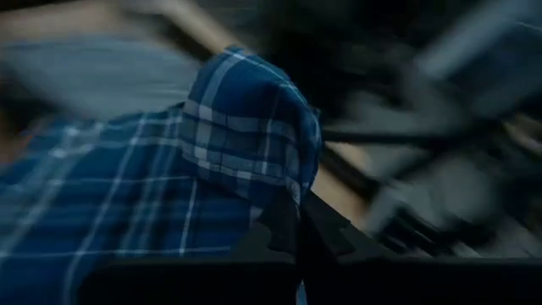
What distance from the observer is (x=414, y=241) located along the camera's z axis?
701 mm

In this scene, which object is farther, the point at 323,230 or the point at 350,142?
the point at 350,142

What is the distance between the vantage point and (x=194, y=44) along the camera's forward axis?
0.614m

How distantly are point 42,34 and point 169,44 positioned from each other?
211 millimetres

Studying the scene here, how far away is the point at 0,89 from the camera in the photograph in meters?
0.343

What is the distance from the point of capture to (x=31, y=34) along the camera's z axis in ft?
1.339

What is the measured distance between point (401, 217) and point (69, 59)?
2.456ft

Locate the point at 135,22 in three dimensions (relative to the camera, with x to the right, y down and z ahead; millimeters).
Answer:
(-278, -269, 550)

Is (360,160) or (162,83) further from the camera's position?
(360,160)

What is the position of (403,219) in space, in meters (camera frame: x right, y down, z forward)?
(0.324, 0.161, 0.679)

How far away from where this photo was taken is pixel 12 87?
0.352 m

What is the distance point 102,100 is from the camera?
41.4 cm

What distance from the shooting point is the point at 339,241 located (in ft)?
0.214

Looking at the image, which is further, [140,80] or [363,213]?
[363,213]

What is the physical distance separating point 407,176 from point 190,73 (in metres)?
0.523

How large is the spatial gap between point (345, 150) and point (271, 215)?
64.2cm

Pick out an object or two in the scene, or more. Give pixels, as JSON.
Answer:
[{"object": "plaid peak", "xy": [250, 127]}]

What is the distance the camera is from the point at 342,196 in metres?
0.620
